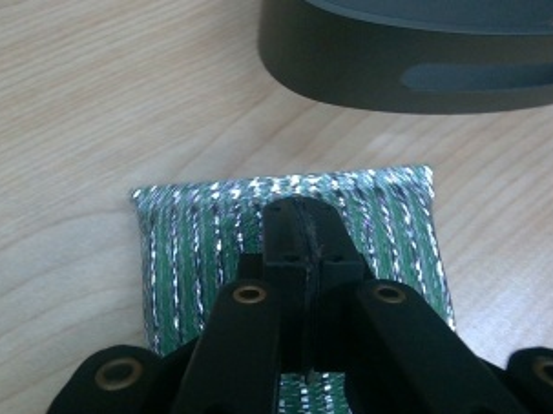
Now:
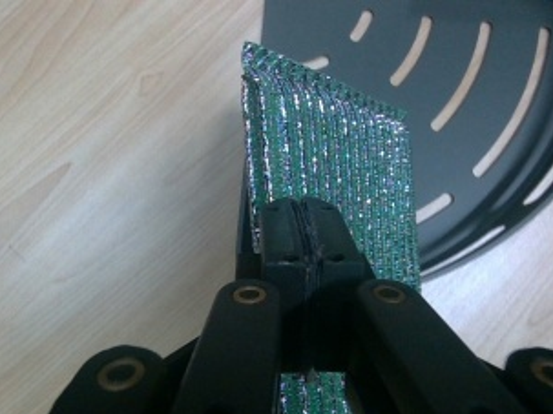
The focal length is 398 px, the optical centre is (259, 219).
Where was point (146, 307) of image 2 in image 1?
[92, 70]
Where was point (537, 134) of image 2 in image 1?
out of view
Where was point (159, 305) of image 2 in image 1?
[113, 71]
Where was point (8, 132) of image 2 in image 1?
out of view
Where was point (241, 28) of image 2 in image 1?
out of view
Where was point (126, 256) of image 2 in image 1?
[85, 0]
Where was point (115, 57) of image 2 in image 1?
out of view
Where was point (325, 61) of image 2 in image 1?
out of view
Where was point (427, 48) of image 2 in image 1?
out of view
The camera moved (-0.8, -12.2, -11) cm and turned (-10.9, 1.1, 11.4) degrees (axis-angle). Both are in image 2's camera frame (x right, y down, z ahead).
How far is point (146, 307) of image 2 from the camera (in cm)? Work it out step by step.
Match in image 1: (92, 70)
Lens distortion: small
Without the rotation = (92, 70) rotated by (10.9, -1.1, -11.4) degrees = (31, 17)
Parallax in y = 17 − 307 = -290 px
Pixels from centre = 17 − 219 = -202 px
Depth = (focal length × move down − pixels from centre × move ahead) / parallax = (398 × (-12.2) − (-202) × (-11)) / (-290) = (-4855.6 − 2222) / (-290) = -7077.6 / (-290) = 24.4 cm
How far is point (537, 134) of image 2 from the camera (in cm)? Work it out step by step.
Match in image 1: out of view, so can't triangulate
Depth by eye ≈ 25.8 cm
